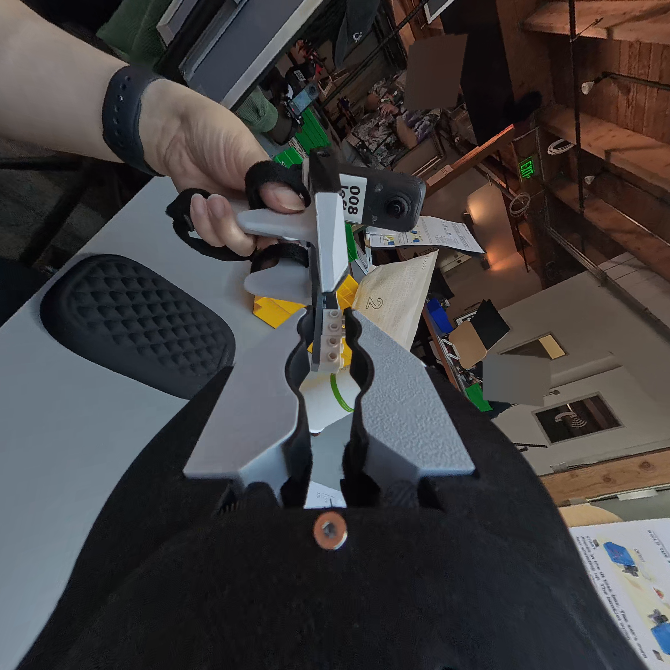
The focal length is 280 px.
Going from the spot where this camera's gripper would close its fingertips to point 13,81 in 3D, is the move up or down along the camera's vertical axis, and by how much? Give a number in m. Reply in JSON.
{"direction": "up", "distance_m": 0.156}

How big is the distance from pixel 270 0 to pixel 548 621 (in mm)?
672

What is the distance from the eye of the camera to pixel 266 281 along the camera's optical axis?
0.185m

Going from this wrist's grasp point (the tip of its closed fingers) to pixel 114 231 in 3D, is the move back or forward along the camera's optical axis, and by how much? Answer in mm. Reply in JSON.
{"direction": "forward", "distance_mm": 177}

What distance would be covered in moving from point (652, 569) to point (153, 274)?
741 millimetres

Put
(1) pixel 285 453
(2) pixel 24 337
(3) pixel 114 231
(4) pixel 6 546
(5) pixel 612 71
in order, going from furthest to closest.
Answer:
(5) pixel 612 71 > (3) pixel 114 231 > (2) pixel 24 337 > (4) pixel 6 546 > (1) pixel 285 453

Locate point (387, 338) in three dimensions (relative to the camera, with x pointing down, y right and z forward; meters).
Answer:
(0.001, 0.021, 0.109)

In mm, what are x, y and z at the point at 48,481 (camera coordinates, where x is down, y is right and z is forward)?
(103, -203, 199)

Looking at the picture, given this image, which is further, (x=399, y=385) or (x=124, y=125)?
(x=124, y=125)

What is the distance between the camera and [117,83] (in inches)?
7.31

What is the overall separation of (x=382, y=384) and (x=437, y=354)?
2269mm

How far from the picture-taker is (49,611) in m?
0.175

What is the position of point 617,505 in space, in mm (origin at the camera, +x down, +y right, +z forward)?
(1651, 2726, 2716)

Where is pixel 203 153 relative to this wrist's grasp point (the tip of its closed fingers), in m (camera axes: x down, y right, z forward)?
(-0.112, -0.089, 0.041)

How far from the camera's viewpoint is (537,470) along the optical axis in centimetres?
375.8

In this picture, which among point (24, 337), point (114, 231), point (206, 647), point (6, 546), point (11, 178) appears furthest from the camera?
point (11, 178)

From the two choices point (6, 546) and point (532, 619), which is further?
point (6, 546)

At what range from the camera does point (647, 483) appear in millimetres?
1901

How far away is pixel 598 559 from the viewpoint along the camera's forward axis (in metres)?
0.395

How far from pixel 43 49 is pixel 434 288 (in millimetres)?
3648

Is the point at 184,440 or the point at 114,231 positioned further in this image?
the point at 114,231

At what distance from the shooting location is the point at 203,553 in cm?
4.7

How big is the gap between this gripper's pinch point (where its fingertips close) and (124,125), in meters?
0.196

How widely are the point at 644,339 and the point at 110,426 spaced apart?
18.278 feet

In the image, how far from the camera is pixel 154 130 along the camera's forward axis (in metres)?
0.195

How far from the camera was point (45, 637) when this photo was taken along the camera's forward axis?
4.2 cm

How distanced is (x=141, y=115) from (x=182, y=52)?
428 mm
